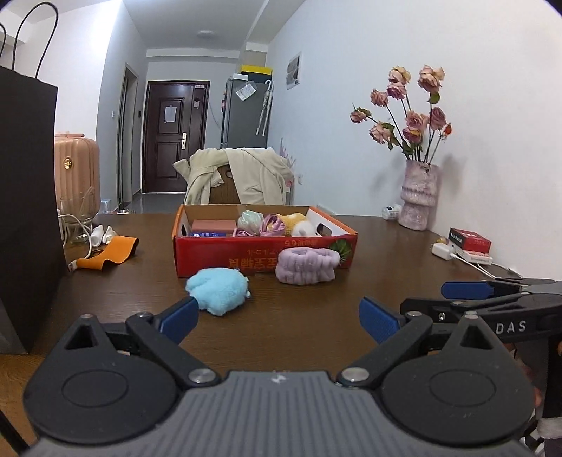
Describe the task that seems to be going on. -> Soft items on the table seem to be getting sorted or tidied into a box.
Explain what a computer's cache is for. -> A cache keeps recently or often used data close at hand so the computer can get it faster.
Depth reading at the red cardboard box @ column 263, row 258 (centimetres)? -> 43.2 cm
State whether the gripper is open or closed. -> The gripper is open.
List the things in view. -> In view are a table with a red box of colorful items, light blue and lavender soft bundles, an orange piece of material, a vase of flowers, a small red and white box, a cream garment, a suitcase, a dark door and black gripper parts with blue tips.
